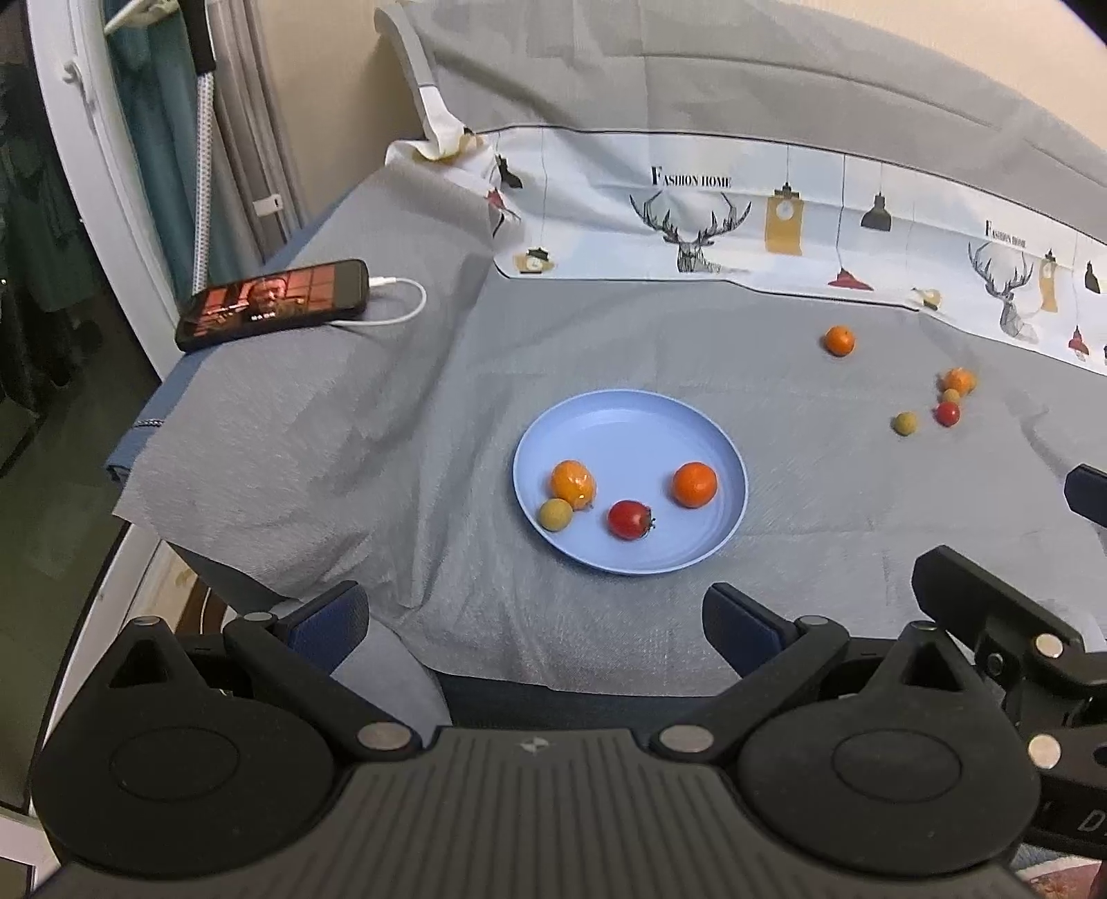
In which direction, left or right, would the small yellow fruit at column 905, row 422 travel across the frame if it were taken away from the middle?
right
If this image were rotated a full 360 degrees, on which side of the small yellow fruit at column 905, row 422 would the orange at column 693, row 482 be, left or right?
left
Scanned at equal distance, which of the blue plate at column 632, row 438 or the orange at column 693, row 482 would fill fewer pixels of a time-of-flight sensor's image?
the orange
